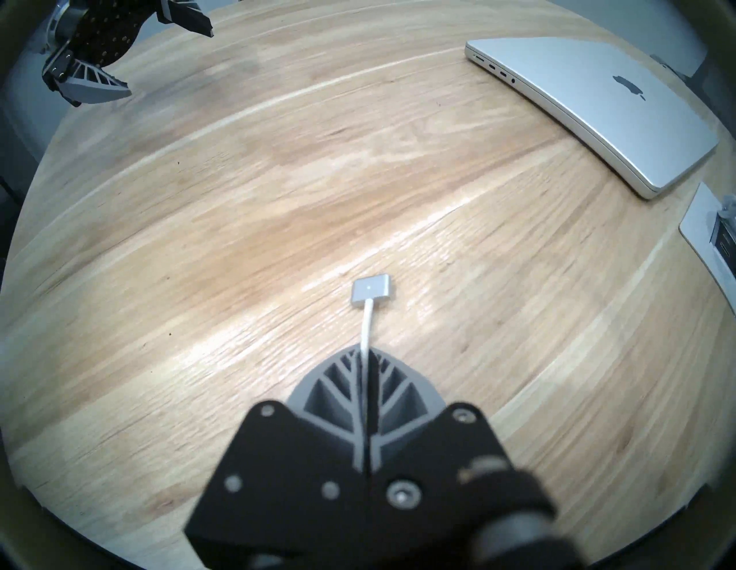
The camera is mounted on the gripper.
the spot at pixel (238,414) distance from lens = 4.3 inches
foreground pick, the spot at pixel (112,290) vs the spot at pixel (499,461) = the spot at pixel (499,461)
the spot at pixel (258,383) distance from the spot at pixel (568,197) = 8.0 inches
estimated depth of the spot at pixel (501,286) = 5.2 inches
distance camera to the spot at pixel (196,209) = 6.4 inches
